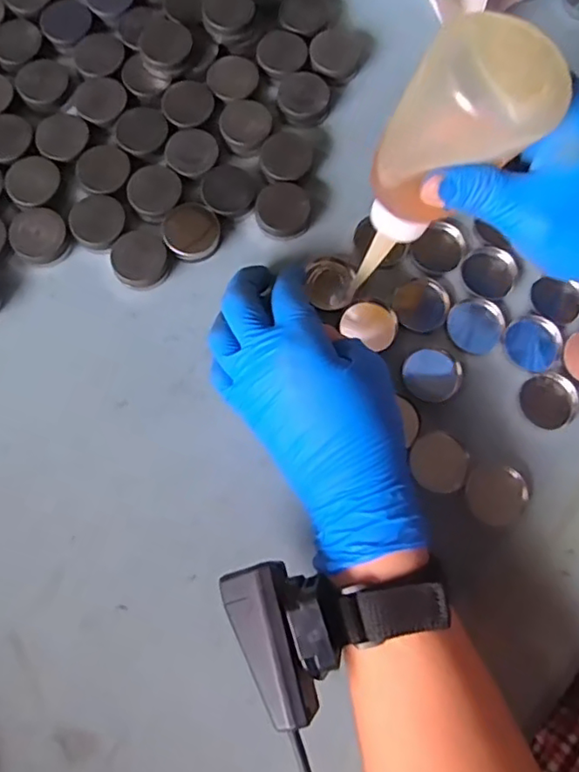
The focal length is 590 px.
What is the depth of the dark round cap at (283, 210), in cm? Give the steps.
Edge pixels: (253, 209), (312, 209)
True size ≈ 3.6 cm
Apparent size = 312 − 253 = 59 px
Distance = focal length × true size / apparent size = 590 × 3.6 / 59 = 36.0 cm
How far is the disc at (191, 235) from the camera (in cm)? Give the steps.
Edge pixels: (161, 232), (222, 232)
True size ≈ 3.7 cm
Apparent size = 222 − 161 = 61 px
Distance = focal length × true size / apparent size = 590 × 3.7 / 61 = 35.8 cm
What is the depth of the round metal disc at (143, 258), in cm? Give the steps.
Edge pixels: (142, 227), (142, 289)
True size ≈ 3.7 cm
Apparent size = 289 − 227 = 62 px
Distance = focal length × true size / apparent size = 590 × 3.7 / 62 = 35.2 cm
